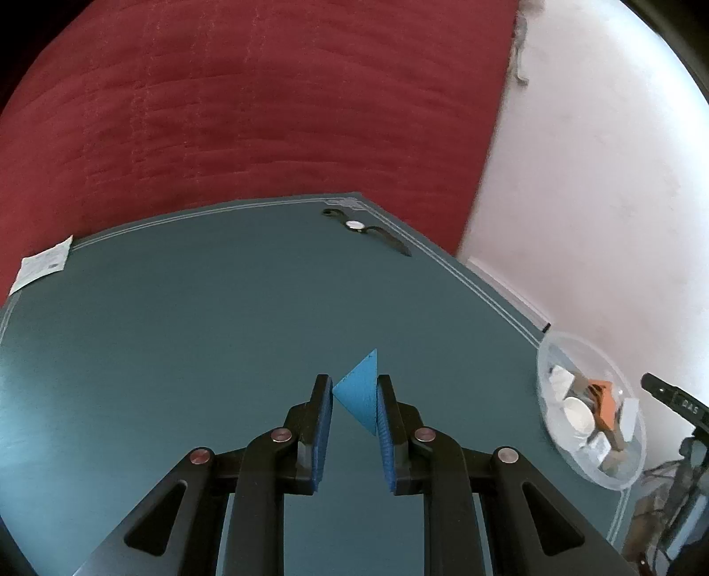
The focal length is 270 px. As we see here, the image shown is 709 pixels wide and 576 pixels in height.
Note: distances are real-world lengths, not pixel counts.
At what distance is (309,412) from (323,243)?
326 millimetres

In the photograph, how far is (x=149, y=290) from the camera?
247mm

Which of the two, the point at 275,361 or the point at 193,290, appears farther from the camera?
the point at 193,290

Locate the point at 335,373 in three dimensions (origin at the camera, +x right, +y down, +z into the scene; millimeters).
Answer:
(-17, 51, 224)

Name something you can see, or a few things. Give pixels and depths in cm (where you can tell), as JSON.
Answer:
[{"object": "clear bowl", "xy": [543, 367]}, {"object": "paper slip", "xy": [42, 266]}, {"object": "wristwatch", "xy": [354, 225], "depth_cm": 44.4}, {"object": "blue triangle", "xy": [360, 390], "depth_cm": 10.6}, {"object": "teal table", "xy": [177, 332], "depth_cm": 21.7}]

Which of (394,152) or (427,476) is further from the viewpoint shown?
(394,152)

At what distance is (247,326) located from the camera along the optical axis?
244 millimetres

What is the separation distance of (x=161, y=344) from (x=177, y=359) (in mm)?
27

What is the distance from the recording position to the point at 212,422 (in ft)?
0.544

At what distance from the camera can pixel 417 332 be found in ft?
0.929

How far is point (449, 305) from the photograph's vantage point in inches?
13.09

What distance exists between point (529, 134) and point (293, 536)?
3.474 ft

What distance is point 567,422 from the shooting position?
189mm

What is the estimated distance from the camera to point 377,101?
0.464 metres

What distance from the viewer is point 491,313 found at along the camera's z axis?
1.124ft

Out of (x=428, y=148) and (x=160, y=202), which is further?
(x=428, y=148)

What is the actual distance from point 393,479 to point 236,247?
1.151ft

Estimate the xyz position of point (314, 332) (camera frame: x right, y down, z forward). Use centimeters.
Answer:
(-3.8, 1.9, 25.5)
